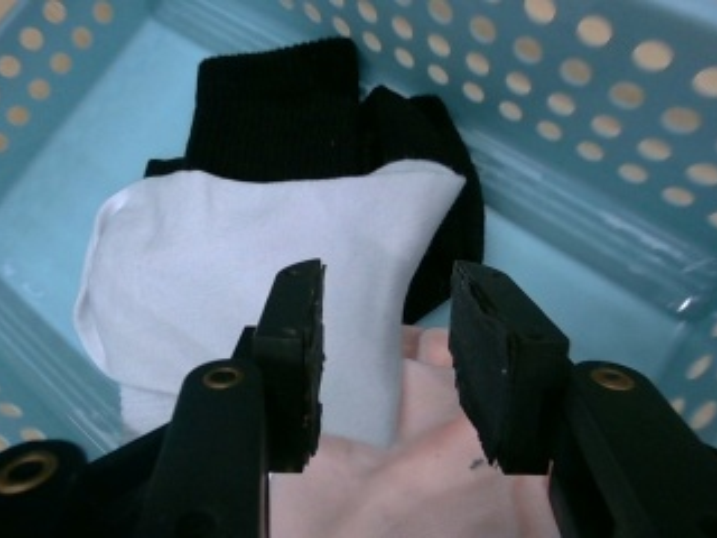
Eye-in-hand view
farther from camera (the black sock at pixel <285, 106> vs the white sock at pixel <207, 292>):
black sock
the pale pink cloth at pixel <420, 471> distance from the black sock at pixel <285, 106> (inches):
5.6
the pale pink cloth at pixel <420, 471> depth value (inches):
6.0
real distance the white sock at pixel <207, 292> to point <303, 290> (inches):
3.2
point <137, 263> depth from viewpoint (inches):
6.6
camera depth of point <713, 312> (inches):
6.2
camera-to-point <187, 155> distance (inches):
7.6
